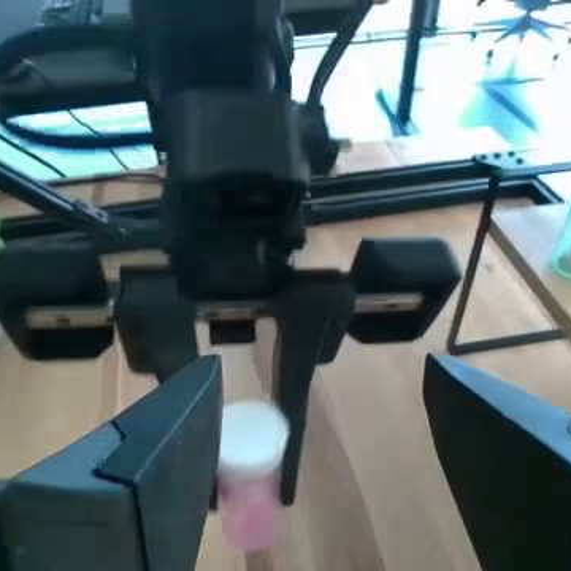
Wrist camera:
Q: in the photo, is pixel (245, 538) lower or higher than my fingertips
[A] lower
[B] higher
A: A
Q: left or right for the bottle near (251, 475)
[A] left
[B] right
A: A
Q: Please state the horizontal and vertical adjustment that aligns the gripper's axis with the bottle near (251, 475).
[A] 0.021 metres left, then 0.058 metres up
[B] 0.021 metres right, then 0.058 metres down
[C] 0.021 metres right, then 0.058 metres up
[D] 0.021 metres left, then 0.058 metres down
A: D
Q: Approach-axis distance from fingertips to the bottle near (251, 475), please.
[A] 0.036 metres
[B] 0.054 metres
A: A
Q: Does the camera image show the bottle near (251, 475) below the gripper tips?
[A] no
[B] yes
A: B
